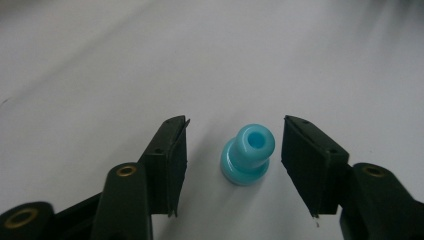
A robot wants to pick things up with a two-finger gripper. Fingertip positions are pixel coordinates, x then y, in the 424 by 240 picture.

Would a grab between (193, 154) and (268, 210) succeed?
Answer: No

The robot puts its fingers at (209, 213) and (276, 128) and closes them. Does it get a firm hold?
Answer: Yes

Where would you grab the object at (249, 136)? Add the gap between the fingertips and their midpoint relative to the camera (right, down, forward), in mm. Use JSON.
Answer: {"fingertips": [[207, 138], [279, 190]], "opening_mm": 48, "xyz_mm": [17, 24, 120]}

